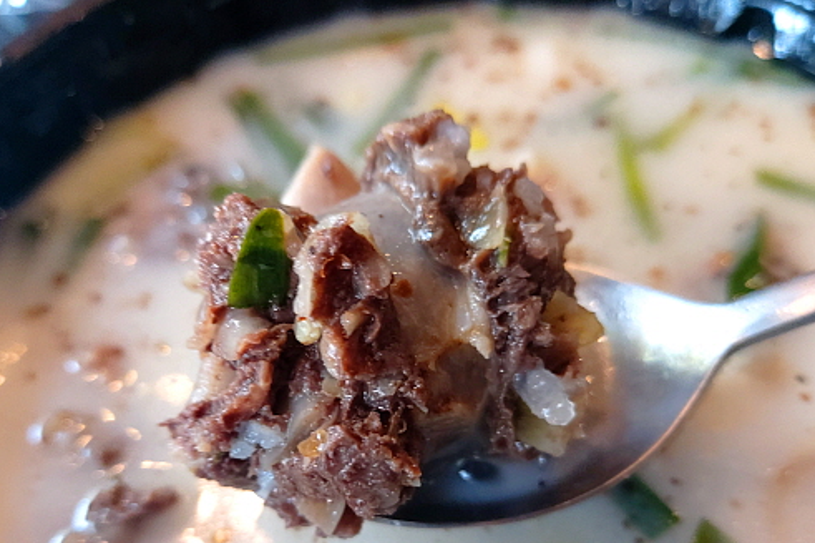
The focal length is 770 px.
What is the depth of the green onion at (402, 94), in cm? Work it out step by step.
Opposite edges: (438, 50), (360, 153)
Real span ≈ 2.9 cm
Span in the image = sqrt((438 - 360)^2 + (153 - 50)^2) = 129 px
Distance = focal length * real span / span in the image = 770 * 2.9 / 129 = 17.3 cm
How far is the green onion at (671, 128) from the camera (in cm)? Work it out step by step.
Opposite edges: (638, 150), (703, 106)
Real span ≈ 1.7 cm
Span in the image = sqrt((703 - 638)^2 + (150 - 106)^2) = 78 px
Distance = focal length * real span / span in the image = 770 * 1.7 / 78 = 16.8 cm
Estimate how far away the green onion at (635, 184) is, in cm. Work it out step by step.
Opposite edges: (618, 128), (652, 240)
Real span ≈ 2.4 cm
Span in the image = sqrt((652 - 618)^2 + (240 - 128)^2) = 117 px
Distance = focal length * real span / span in the image = 770 * 2.4 / 117 = 15.8 cm
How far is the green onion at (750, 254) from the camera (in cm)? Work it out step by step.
Opposite edges: (759, 215), (758, 289)
Real span ≈ 1.4 cm
Span in the image = sqrt((759 - 758)^2 + (289 - 215)^2) = 74 px
Distance = focal length * real span / span in the image = 770 * 1.4 / 74 = 14.6 cm
